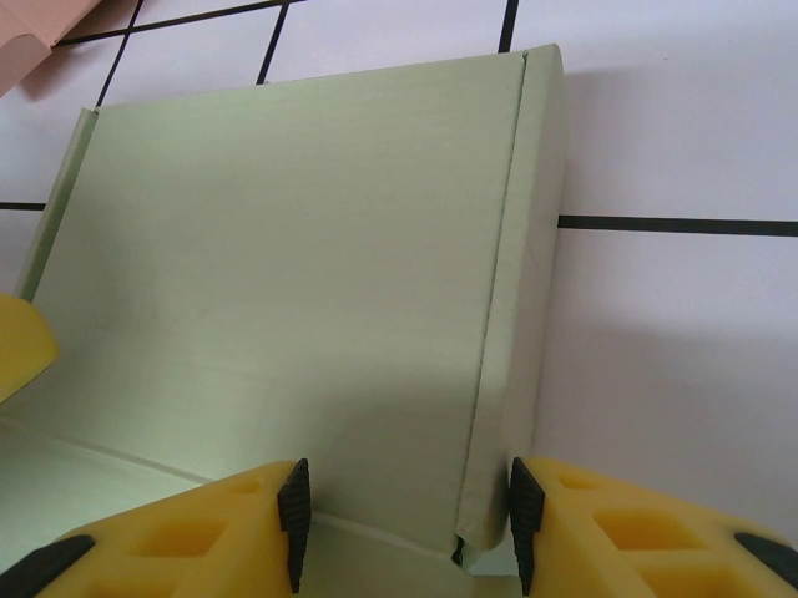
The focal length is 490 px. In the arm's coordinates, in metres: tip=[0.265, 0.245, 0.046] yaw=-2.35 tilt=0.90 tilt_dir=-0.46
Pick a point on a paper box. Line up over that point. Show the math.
Paper box: pixel (287, 270)
Spot straight below the gripper: (409, 485)
Offset right in the picture ≈ -0.026 m
Offset up in the picture ≈ 0.048 m
Picture right, in the arm's axes = (cos(yaw), sin(yaw)) = (cos(-2.35), sin(-2.35)) = (-0.703, -0.711)
Picture up, in the arm's axes = (-sin(yaw), cos(yaw)) = (0.711, -0.703)
Move = offset right * picture right + offset up * picture up = -0.026 * (-0.703, -0.711) + 0.048 * (0.711, -0.703) = (0.052, -0.015) m
Goal = tip + move = (0.265, 0.245) + (0.052, -0.015) = (0.317, 0.230) m
Length of the move = sqrt(0.052^2 + (-0.015)^2) = 0.054 m
Lined up already (within 0.02 m)? 0.054 >= 0.02, so no
